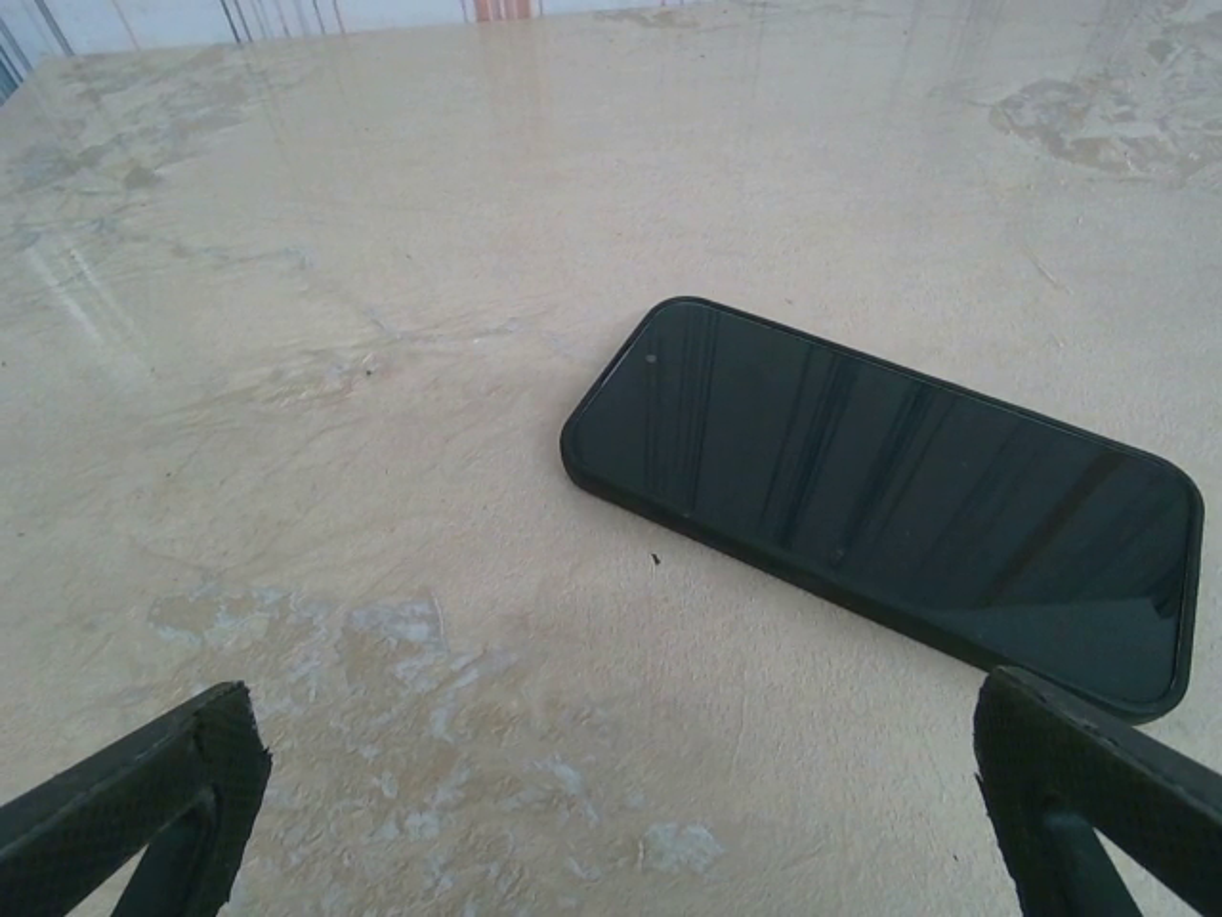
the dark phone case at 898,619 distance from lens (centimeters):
16.9
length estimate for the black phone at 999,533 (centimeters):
15.2
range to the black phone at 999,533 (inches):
7.0
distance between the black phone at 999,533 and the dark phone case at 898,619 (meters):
0.036
